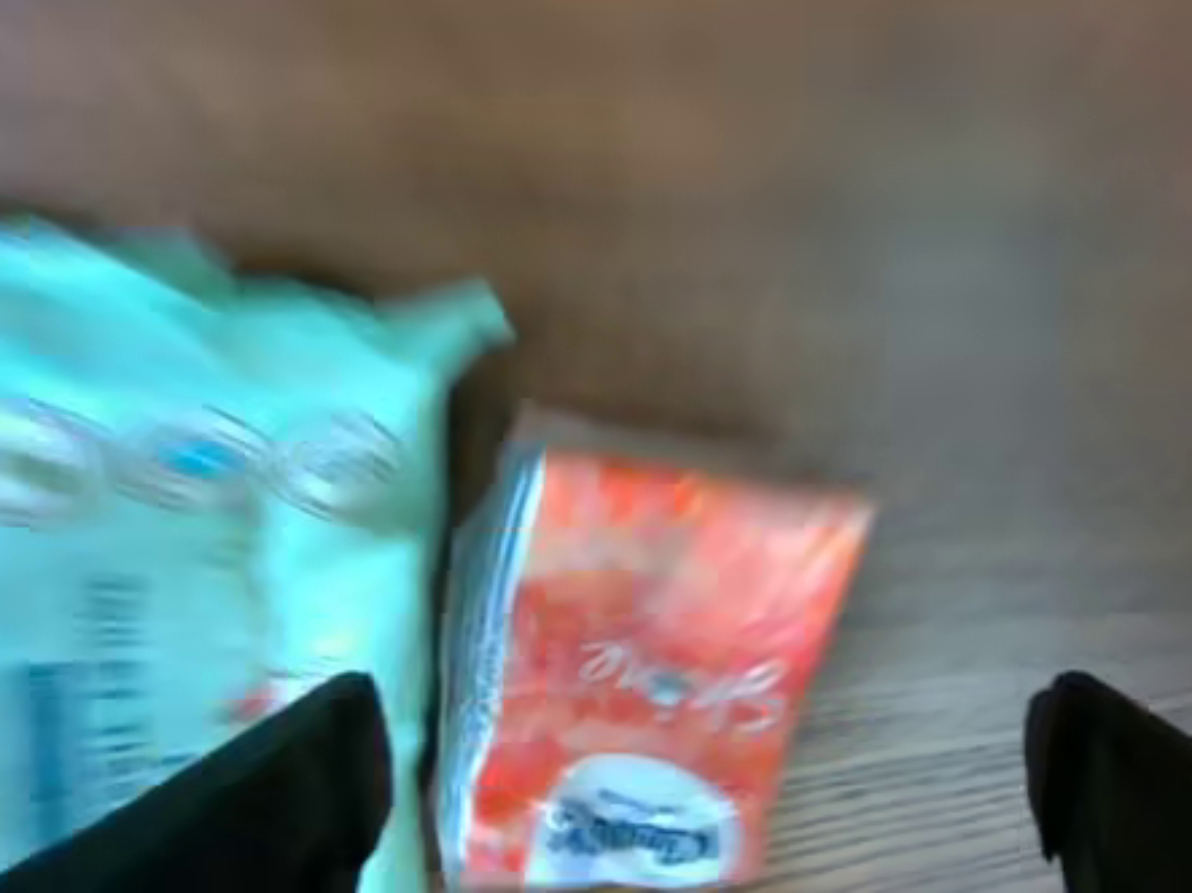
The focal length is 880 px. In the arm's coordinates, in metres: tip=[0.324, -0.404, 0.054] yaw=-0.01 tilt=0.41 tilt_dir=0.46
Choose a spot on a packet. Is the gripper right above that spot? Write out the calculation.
Packet: pixel (649, 582)
Going straight down, the gripper lands at: (633, 590)
Gap right in the picture ~ 0.002 m
Gap up in the picture ~ 0.001 m
Picture right, in the arm's axes = (cos(yaw), sin(yaw)) = (cos(-0.01), sin(-0.01)) = (1.000, -0.010)
Picture up, in the arm's axes = (-sin(yaw), cos(yaw)) = (0.010, 1.000)
Move = gap right * picture right + gap up * picture up = 0.002 * (1.000, -0.010) + 0.001 * (0.010, 1.000) = (0.002, 0.001) m
Goal = tip + move = (0.324, -0.404) + (0.002, 0.001) = (0.326, -0.403) m
Length of the move = sqrt(0.002**2 + 0.001**2) = 0.002 m
Lined up (within 0.02 m)? 0.002 < 0.02, so yes
